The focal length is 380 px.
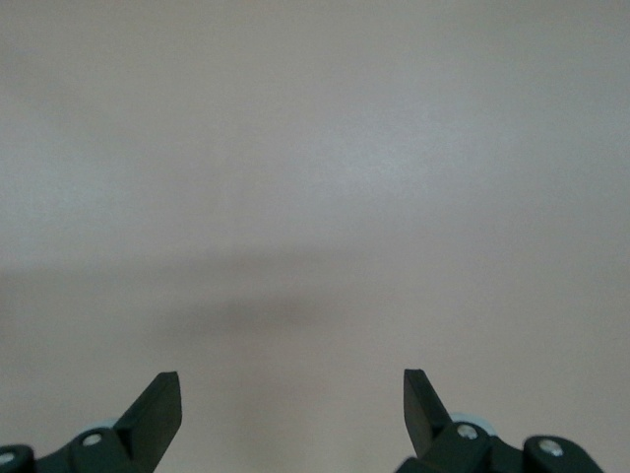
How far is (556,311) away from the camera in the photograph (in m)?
0.614

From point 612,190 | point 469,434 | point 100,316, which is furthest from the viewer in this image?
point 100,316

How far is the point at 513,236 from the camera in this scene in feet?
1.984

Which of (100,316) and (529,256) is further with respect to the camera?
(100,316)

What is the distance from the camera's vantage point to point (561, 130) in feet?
1.919

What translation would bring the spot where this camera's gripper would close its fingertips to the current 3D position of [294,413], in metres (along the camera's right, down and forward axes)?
(-0.028, 0.240, 0.486)

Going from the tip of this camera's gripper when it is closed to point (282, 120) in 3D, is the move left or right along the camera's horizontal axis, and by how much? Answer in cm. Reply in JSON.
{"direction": "left", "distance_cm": 4.5}

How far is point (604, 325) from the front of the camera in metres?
0.613

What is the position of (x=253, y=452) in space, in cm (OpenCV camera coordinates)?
(-11.2, 37.5, 66.0)

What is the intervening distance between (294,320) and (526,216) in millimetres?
408

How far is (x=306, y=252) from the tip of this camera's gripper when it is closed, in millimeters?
459

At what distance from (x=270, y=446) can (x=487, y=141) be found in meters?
0.624

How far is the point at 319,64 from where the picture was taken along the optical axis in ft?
1.935

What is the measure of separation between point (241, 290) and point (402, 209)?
293 millimetres

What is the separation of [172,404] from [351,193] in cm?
49.6

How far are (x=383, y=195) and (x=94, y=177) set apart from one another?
473 millimetres

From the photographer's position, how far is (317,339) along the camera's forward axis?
0.635 meters

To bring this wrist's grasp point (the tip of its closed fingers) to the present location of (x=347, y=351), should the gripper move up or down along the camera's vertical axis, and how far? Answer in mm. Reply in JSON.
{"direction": "down", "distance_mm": 129}

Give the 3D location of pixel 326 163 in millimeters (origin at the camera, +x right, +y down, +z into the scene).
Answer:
(14, -119, 605)

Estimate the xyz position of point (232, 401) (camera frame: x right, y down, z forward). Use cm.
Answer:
(-14.6, 28.1, 65.2)

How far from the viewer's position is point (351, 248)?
61.7 centimetres

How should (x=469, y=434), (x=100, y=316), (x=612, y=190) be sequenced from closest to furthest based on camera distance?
1. (x=469, y=434)
2. (x=612, y=190)
3. (x=100, y=316)

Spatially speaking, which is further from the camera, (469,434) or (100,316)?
(100,316)

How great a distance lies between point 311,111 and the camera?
59.8 cm

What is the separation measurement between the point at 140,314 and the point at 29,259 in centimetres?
21.2

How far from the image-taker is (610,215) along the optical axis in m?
0.595
